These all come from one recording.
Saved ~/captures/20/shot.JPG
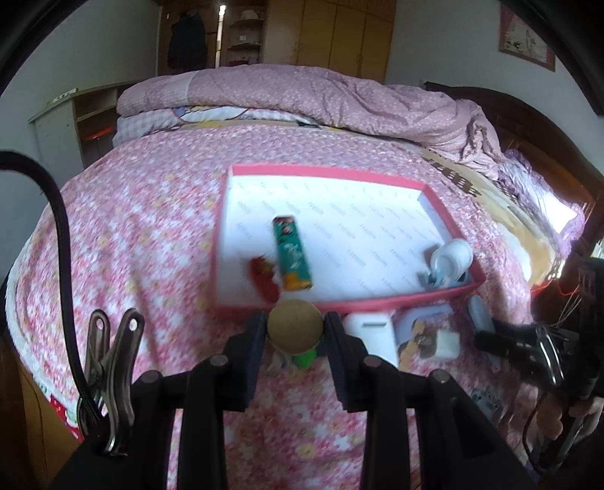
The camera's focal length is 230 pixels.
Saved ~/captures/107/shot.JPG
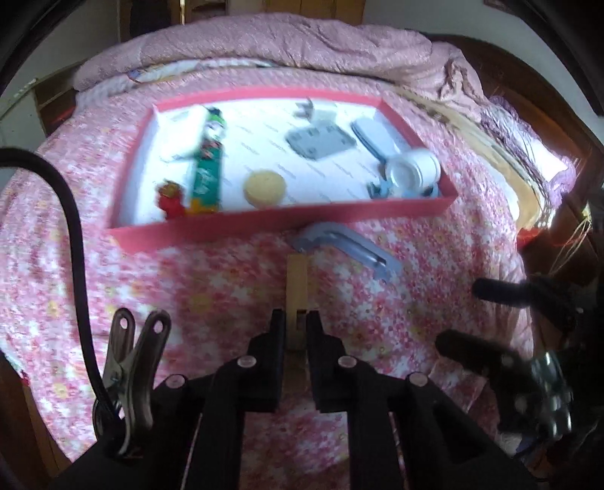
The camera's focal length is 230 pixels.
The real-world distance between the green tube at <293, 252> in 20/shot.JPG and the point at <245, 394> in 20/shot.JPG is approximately 14.5 cm.
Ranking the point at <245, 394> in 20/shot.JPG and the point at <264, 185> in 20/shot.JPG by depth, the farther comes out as the point at <264, 185> in 20/shot.JPG.
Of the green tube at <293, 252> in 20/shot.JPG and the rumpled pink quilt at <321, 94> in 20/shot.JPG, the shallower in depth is the green tube.
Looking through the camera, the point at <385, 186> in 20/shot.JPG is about 29.1 cm away.
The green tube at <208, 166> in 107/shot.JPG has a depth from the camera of 16.1 cm.
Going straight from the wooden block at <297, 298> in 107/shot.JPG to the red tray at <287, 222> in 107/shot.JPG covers 5.1 cm.
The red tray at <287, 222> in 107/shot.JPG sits 14.9 cm from the camera.
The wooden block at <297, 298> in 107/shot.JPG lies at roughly 12.6 cm from the camera.
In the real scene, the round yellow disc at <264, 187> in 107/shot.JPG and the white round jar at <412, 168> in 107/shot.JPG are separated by 12.1 cm, point to point.
